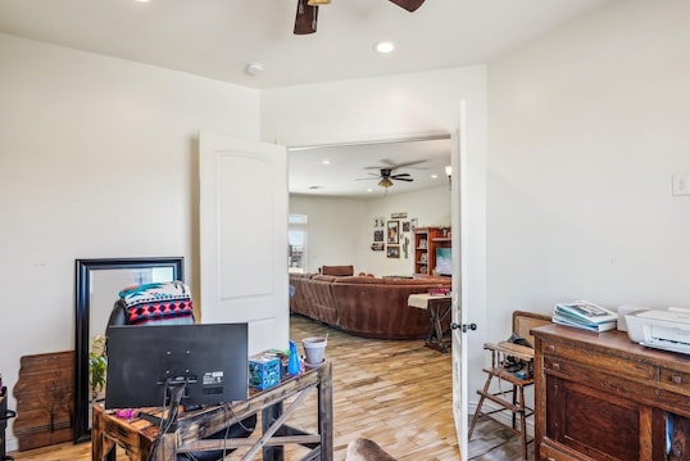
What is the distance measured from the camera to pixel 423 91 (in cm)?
320

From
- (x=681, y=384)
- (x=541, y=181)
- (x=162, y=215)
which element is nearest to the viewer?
(x=681, y=384)

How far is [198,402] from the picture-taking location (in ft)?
4.65

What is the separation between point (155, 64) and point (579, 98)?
10.1 feet

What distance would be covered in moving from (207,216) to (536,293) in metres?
2.51

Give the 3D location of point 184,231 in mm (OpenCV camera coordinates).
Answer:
(-1312, 10, 3257)

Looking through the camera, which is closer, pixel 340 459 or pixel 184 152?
pixel 340 459

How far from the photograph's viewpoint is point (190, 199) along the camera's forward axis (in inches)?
130

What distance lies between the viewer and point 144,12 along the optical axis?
239cm

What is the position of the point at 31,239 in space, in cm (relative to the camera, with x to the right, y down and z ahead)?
(-214, 6, 275)

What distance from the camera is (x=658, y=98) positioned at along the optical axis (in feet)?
6.79

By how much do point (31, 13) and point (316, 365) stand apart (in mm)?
2683

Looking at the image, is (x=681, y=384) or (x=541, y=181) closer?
(x=681, y=384)

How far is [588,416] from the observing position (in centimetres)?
189

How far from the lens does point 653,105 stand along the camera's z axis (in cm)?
209

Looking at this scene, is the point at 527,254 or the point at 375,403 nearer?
the point at 527,254

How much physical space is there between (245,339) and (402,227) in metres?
8.37

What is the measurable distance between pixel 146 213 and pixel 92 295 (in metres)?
0.70

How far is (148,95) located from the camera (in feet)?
10.3

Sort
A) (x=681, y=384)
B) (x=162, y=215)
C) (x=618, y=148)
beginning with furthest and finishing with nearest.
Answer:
(x=162, y=215) → (x=618, y=148) → (x=681, y=384)

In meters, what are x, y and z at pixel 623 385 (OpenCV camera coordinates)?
(1.26, 0.70, 1.73)

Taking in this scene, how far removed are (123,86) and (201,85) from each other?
58 cm

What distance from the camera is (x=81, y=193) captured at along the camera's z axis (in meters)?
2.90
